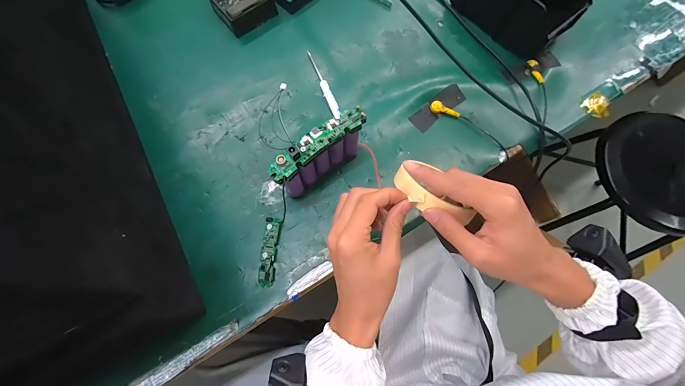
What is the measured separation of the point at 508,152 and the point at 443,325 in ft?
0.87

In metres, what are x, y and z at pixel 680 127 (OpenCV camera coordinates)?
(0.843, -0.164, 0.760)

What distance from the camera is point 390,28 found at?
1.537 feet

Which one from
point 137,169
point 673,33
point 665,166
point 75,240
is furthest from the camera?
point 665,166

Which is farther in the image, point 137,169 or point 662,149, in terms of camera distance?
point 662,149

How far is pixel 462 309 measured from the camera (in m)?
0.48

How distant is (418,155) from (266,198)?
0.672 ft

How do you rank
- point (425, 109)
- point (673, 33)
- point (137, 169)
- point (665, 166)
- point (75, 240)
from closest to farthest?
point (75, 240) < point (137, 169) < point (425, 109) < point (673, 33) < point (665, 166)

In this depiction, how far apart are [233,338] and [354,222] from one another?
20.2 cm

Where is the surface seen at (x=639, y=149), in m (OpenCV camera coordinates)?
(0.720, -0.106, 0.739)

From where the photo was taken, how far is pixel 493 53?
0.45m

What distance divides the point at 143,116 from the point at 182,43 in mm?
147

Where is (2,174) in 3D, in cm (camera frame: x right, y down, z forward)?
(-18.9, -1.0, 17.0)

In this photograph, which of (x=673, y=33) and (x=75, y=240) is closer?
(x=75, y=240)

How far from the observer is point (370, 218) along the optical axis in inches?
10.52

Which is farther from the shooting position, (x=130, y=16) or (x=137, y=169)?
(x=130, y=16)

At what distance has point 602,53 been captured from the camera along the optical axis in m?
0.45

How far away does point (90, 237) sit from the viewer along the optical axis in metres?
0.21

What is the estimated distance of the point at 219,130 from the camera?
1.366ft

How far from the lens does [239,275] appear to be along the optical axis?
0.36m

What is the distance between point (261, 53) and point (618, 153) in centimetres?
84.0

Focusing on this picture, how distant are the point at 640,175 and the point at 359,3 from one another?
0.77m

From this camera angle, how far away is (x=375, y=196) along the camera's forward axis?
273 millimetres
